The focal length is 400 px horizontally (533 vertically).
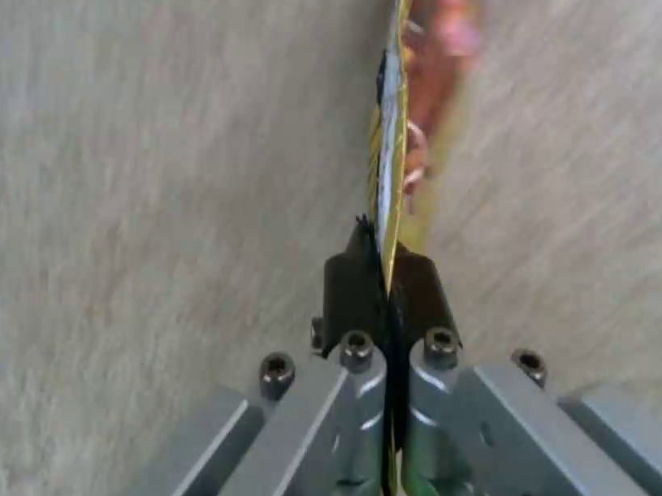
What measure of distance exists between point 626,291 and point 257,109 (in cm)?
15.5

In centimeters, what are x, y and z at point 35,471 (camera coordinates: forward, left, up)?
(13.3, 9.9, -5.6)

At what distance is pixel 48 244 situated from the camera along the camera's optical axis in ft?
0.491

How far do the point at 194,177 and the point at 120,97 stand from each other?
0.139ft

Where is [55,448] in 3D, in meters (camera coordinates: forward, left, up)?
(0.135, 0.094, -0.051)

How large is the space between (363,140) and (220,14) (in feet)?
0.250

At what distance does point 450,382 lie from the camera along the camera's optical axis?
0.090 meters

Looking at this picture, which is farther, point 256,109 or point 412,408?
point 256,109

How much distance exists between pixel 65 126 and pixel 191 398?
99 millimetres

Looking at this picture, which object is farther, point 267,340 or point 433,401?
point 267,340

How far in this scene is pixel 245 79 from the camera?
0.166 m

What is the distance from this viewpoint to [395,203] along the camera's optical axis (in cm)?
11.9

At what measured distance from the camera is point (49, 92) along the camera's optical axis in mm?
163

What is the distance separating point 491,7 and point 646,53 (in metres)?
0.071

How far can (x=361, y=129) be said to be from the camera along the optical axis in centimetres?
16.2

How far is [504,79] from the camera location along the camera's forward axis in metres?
0.168

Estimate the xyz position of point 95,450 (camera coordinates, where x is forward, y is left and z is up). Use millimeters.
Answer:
(135, 80, -52)

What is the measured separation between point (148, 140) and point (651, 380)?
0.670ft

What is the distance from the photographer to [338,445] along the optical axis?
83 millimetres

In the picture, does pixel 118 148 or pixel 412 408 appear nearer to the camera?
pixel 412 408

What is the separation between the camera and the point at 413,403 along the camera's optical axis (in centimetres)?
9.4
